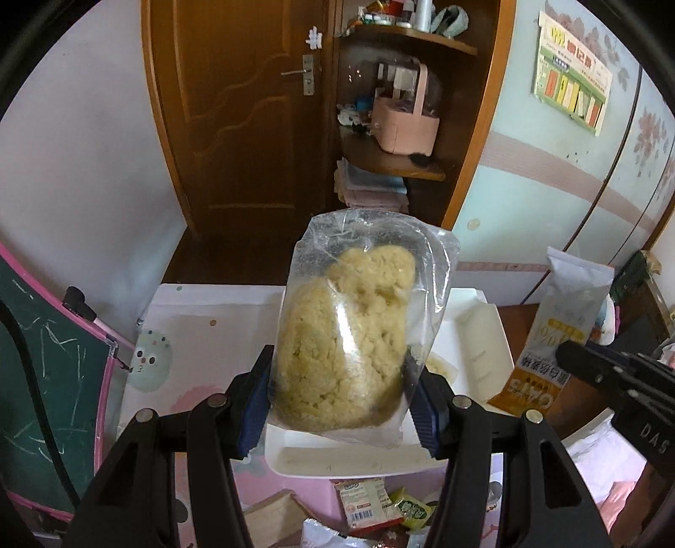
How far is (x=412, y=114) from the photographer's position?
634 millimetres

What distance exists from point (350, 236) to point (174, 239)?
1.571 metres

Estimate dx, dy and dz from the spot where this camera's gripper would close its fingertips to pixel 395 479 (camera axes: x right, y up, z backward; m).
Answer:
(0.080, -0.225, -0.141)

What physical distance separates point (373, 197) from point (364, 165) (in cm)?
30.5

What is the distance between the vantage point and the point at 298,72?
795 mm

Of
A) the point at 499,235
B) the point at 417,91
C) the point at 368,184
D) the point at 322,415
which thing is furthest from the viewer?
the point at 368,184

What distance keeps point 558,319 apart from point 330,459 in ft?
1.000

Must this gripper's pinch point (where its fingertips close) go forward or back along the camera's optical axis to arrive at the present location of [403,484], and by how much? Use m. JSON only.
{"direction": "forward", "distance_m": 0.135}

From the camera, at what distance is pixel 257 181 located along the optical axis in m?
1.257

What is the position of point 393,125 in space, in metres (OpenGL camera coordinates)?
(0.177, 0.494, -0.674)

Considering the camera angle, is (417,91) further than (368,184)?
No

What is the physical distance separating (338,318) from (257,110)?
122.8 centimetres

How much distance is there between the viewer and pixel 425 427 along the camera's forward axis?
0.243 ft

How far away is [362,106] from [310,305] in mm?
1167

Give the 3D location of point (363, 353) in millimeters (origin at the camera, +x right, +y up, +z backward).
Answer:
(10, -25, -92)

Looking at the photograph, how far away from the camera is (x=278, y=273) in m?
1.349

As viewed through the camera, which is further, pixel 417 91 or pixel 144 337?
pixel 417 91

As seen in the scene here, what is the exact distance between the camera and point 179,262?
1338mm

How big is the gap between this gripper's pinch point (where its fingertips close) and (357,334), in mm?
42

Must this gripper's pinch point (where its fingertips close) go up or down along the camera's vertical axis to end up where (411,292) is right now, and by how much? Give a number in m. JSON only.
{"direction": "up", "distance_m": 0.032}

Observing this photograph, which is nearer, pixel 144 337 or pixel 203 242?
pixel 144 337

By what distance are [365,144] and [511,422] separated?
909 mm

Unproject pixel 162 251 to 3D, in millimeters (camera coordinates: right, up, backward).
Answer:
(-959, 189, -1199)

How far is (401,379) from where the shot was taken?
94 mm

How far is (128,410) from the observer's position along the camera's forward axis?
29.0cm

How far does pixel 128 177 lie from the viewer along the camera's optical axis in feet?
2.642

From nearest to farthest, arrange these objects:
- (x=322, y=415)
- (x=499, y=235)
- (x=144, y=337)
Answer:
(x=322, y=415) → (x=144, y=337) → (x=499, y=235)
